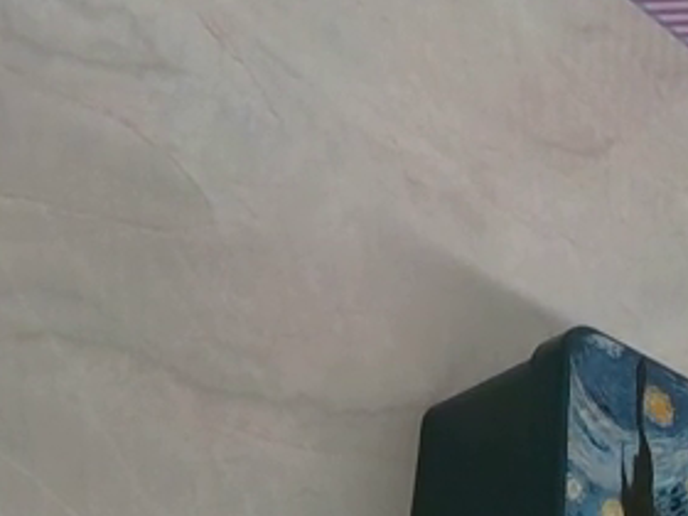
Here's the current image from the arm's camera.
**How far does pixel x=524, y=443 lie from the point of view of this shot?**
289mm

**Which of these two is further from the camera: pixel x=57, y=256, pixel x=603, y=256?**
Pixel x=603, y=256

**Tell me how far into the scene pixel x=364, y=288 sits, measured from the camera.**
362mm

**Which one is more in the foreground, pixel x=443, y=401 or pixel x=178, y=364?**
Pixel x=178, y=364

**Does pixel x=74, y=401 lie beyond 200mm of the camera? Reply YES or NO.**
YES

